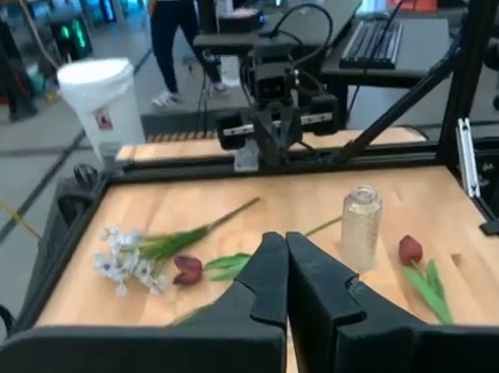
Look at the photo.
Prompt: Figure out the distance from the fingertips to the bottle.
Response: About 42 centimeters.

